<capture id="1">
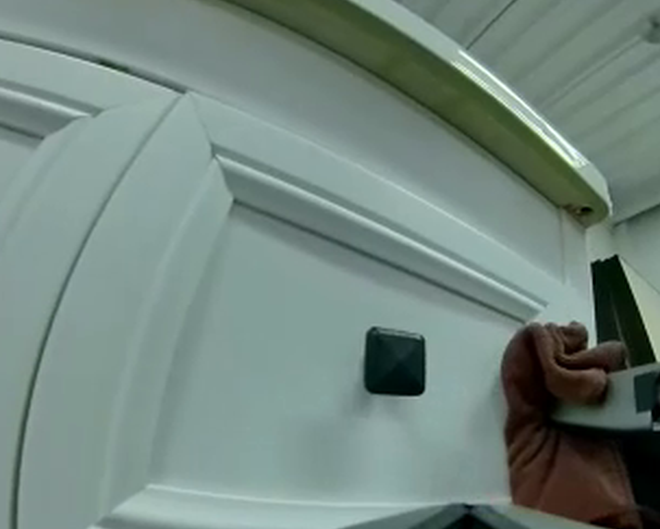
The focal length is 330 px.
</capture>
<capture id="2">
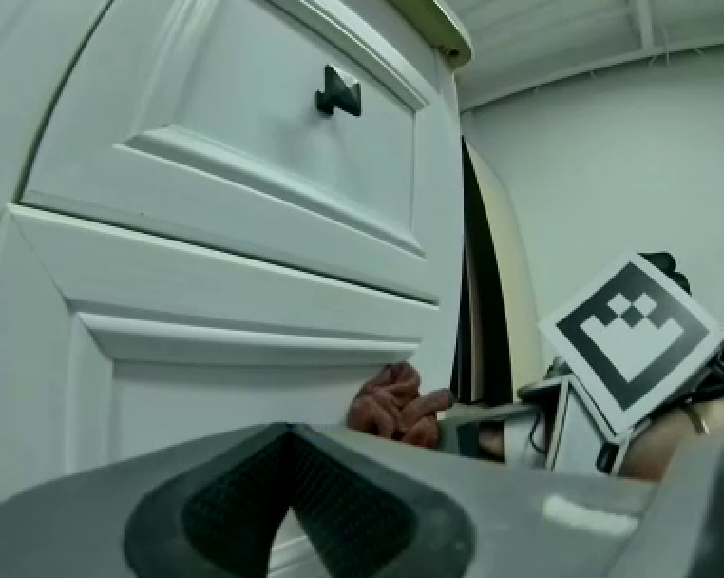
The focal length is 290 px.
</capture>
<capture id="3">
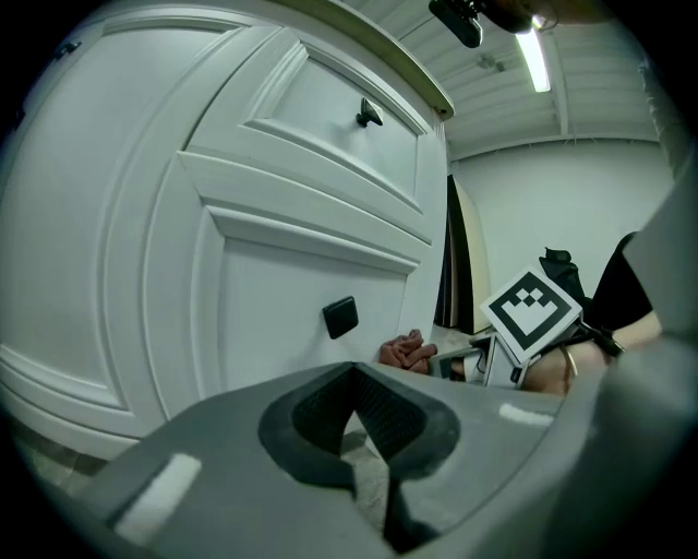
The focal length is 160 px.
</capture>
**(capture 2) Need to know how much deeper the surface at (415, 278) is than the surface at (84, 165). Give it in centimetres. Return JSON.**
{"answer_cm": 17.2}

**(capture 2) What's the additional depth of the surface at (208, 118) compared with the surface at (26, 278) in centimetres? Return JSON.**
{"answer_cm": 5.9}

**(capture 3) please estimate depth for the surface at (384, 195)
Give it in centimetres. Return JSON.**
{"answer_cm": 16.9}

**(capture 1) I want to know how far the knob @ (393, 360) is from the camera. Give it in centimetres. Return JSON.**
{"answer_cm": 14.3}

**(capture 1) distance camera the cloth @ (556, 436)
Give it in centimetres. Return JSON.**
{"answer_cm": 13.5}

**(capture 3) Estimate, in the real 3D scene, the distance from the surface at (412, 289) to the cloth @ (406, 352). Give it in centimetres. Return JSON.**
{"answer_cm": 8.2}

